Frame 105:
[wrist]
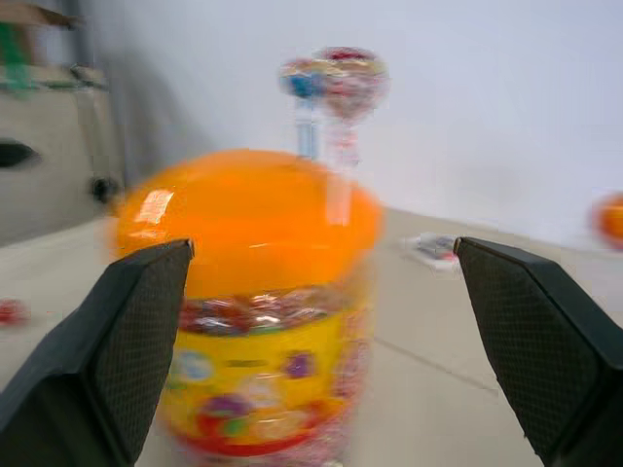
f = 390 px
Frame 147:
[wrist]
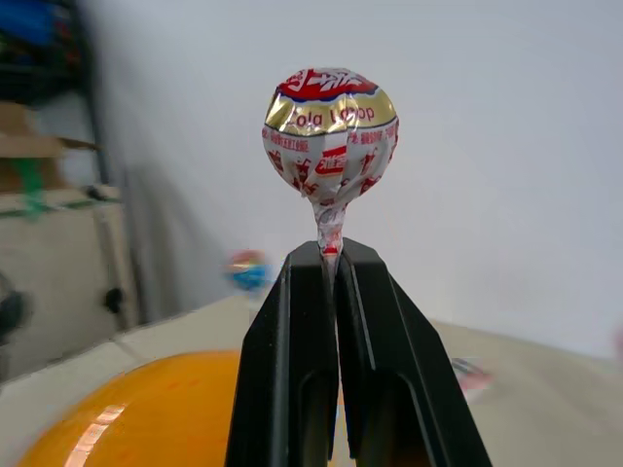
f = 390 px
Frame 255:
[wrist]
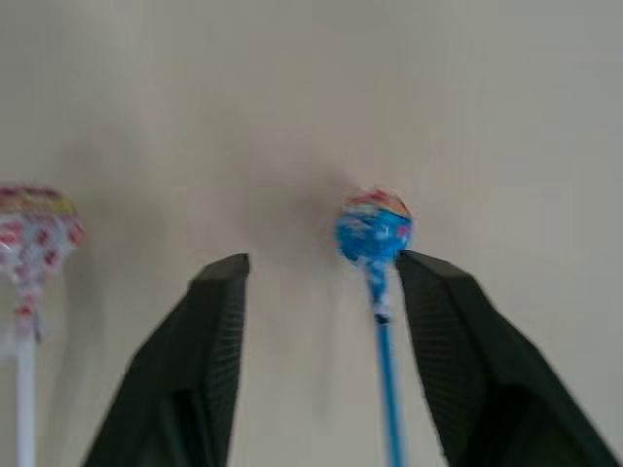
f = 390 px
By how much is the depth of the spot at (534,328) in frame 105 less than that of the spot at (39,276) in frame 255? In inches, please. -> 1.9 inches
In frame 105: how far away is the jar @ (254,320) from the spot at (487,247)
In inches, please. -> approximately 3.8 inches
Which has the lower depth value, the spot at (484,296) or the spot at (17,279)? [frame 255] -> the spot at (484,296)
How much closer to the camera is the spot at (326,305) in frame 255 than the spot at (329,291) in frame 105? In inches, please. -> 1.1 inches
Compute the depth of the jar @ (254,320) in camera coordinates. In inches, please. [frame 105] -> approximately 6.1 inches
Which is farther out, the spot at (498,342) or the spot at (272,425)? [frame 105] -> the spot at (272,425)
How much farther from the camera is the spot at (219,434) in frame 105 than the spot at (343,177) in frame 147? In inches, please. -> 3.7 inches
